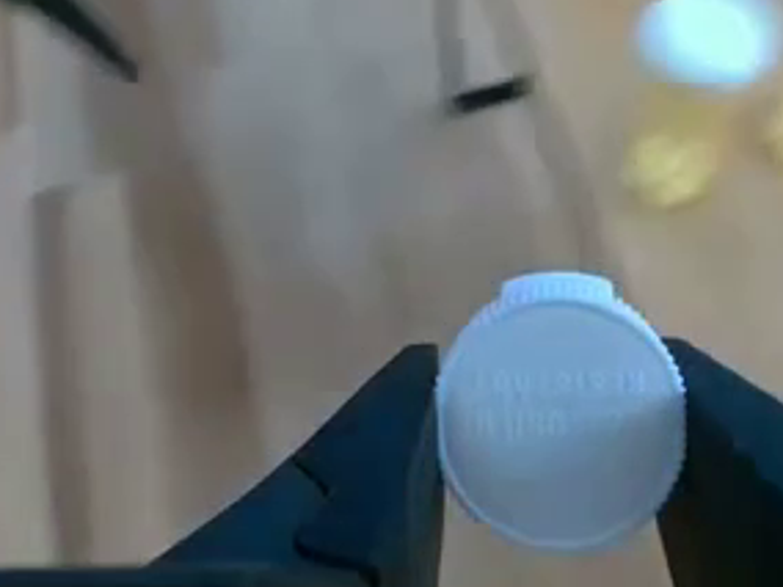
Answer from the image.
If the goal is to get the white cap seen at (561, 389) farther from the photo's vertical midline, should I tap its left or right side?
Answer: Left
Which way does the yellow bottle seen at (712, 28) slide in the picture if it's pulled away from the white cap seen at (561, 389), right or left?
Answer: Right
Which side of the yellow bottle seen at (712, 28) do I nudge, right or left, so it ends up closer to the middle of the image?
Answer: Right
